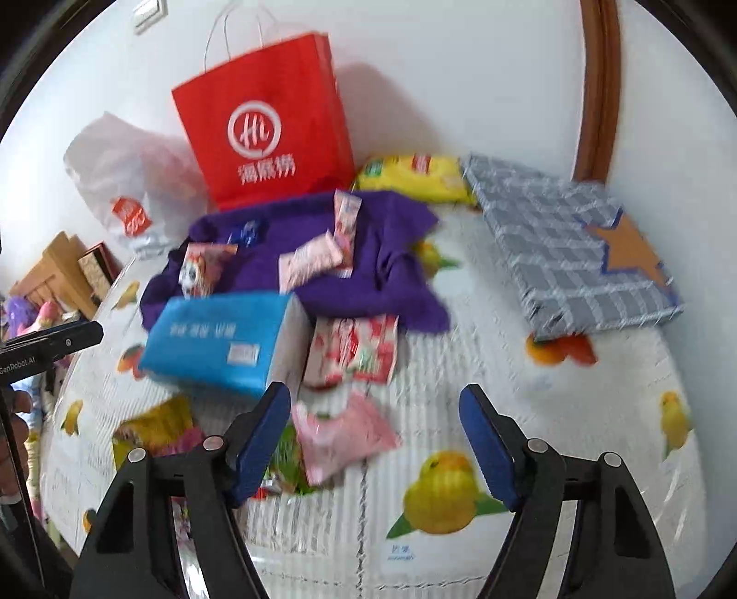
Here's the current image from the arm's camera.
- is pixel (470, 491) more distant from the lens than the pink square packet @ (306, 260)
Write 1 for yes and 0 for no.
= 0
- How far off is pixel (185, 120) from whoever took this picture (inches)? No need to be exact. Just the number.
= 11
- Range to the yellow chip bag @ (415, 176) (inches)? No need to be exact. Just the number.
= 15
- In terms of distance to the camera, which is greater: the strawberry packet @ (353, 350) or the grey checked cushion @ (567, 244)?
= grey checked cushion
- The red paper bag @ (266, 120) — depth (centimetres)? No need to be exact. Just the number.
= 29
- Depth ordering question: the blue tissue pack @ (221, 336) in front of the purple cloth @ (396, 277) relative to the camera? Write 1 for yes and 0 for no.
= 1
